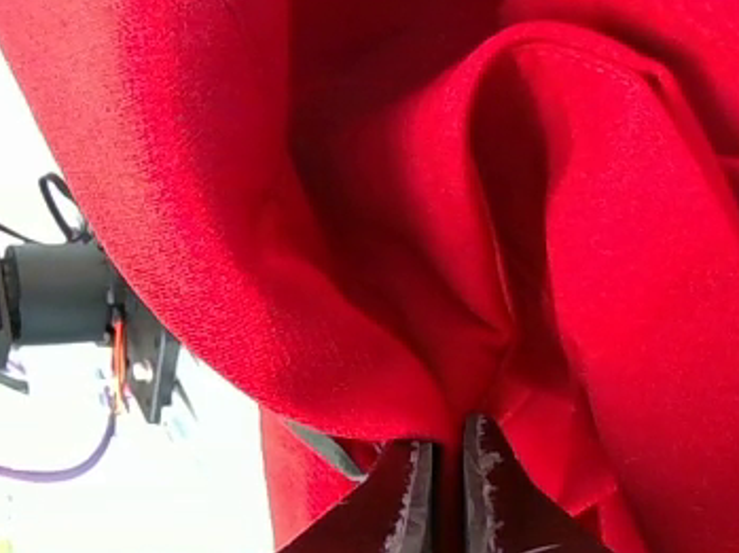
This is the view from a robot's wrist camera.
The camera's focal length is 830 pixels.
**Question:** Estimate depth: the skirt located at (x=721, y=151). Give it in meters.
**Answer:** About 0.15 m.

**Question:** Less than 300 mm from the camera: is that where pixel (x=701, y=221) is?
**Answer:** Yep.

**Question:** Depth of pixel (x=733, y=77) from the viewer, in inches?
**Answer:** About 6 in.

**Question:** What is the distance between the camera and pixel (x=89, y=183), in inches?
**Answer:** About 6 in.

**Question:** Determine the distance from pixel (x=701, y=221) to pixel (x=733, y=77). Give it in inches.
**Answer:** About 1 in.

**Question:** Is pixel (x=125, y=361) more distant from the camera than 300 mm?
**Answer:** Yep.

